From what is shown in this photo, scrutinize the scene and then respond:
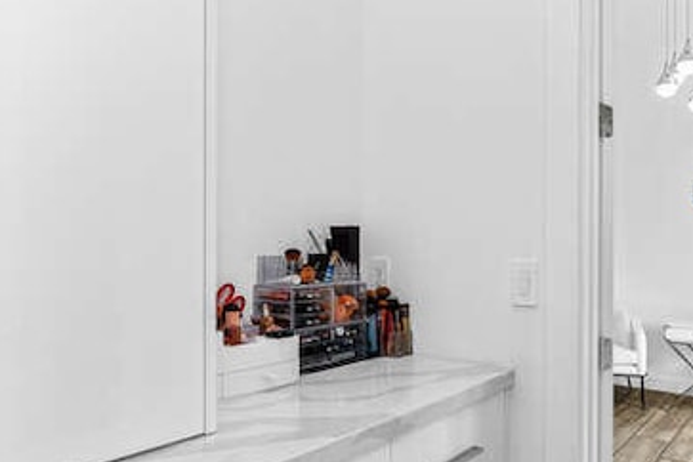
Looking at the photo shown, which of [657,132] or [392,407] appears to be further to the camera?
[657,132]

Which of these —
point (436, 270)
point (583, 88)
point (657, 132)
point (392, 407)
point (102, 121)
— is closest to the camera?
point (102, 121)

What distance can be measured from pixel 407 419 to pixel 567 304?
55cm

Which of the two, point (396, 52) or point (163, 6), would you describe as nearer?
point (163, 6)

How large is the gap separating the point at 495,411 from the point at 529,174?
2.11ft

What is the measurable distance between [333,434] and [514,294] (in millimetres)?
710

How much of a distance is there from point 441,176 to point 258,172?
53cm

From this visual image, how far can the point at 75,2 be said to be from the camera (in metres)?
1.00

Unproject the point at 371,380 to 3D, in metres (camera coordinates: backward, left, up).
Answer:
(-1.49, -0.07, -0.39)

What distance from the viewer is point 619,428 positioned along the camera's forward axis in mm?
3634

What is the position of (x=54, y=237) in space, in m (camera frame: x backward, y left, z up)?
(-0.95, 0.43, -0.01)

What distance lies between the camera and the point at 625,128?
15.6ft

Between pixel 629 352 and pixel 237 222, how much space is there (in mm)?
3475

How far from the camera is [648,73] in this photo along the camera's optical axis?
4.38 metres

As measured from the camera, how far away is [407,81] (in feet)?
6.14

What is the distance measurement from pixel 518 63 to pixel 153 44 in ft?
3.11

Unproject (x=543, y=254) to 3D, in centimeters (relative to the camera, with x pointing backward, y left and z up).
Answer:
(-149, -53, -6)

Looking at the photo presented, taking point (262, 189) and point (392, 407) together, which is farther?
point (262, 189)

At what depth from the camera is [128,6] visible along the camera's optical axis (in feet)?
3.49

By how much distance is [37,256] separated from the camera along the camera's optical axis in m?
0.93

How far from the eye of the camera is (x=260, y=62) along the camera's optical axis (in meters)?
1.77

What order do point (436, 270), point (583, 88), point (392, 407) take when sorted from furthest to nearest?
point (436, 270)
point (583, 88)
point (392, 407)

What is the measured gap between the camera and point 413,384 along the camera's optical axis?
142 cm
